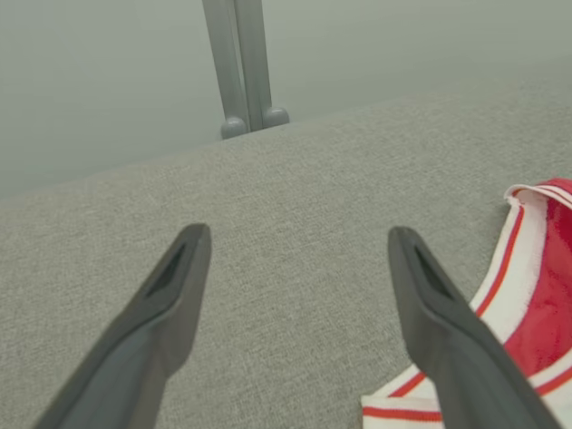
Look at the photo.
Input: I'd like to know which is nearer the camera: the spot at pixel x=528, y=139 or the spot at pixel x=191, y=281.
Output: The spot at pixel x=191, y=281
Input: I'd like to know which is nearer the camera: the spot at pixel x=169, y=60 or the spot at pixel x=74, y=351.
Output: The spot at pixel x=74, y=351
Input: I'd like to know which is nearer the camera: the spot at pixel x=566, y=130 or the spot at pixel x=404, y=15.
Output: The spot at pixel x=566, y=130
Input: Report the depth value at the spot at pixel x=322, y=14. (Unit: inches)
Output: 24.5 in
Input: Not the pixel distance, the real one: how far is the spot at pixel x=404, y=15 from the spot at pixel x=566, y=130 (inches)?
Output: 16.7 in
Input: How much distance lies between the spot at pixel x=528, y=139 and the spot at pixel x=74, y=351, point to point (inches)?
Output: 12.4 in
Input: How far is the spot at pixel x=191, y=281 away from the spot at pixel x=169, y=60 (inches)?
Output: 21.9 in
